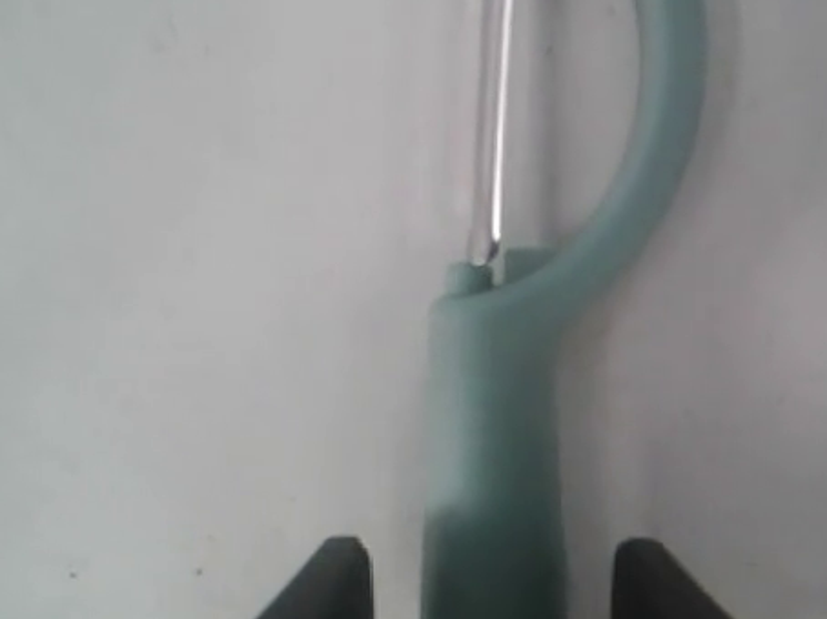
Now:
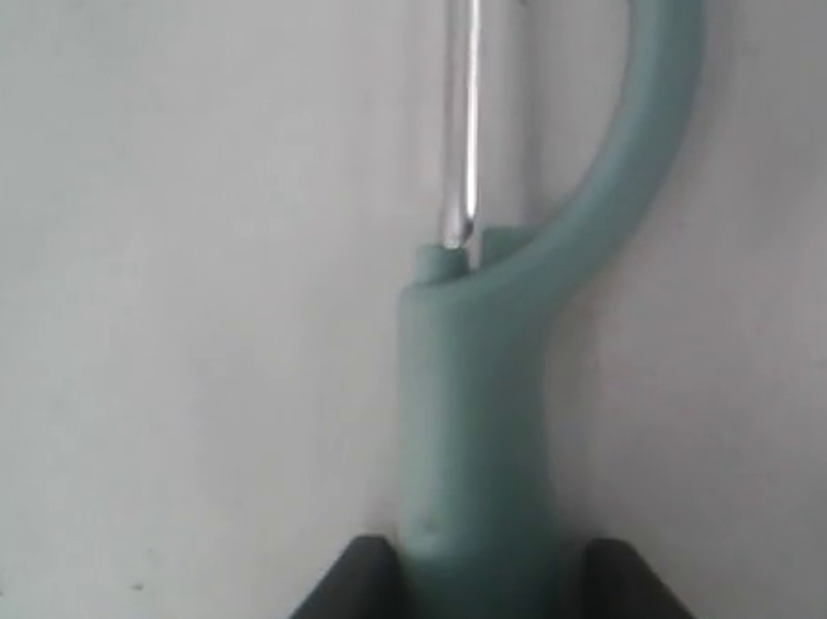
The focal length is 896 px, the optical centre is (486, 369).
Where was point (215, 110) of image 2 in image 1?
[275, 146]
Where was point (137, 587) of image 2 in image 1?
[195, 572]
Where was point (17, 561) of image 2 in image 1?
[89, 547]
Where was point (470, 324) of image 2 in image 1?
[496, 333]
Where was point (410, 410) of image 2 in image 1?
[442, 410]
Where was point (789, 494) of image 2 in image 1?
[789, 494]
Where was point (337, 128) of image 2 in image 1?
[381, 161]
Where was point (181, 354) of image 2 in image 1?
[240, 360]
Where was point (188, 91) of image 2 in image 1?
[252, 130]
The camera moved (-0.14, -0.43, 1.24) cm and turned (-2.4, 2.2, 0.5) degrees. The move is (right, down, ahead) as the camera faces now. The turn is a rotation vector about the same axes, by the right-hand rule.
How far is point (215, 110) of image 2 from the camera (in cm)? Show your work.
In image 1: (275, 146)
Lens distortion: small
With the camera's turn undone = (275, 146) rotated by (2.4, -2.2, -0.5) degrees = (234, 105)
Shift in x = 234 - 215 = 19 px
Pixels from centre = 234 - 486 = -252 px
Depth = (focal length × move right - pixels from centre × move ahead) / shift = (896 × (-0.14) - (-252) × 1.24) / 19 = (-125.44 - (-312.48)) / 19 = 187.04 / 19 = 9.8 cm
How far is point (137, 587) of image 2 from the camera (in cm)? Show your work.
In image 1: (195, 572)
Lens distortion: small
With the camera's turn undone = (195, 572) rotated by (2.4, -2.2, -0.5) degrees = (161, 538)
Shift in y = 538 - 587 = -49 px
Pixels from centre = 538 - 369 = 169 px
Depth = (focal length × move down - pixels from centre × move ahead) / shift = (896 × (-0.43) - 169 × 1.24) / (-49) = (-385.28 - 209.56) / (-49) = -594.84 / (-49) = 12.1 cm
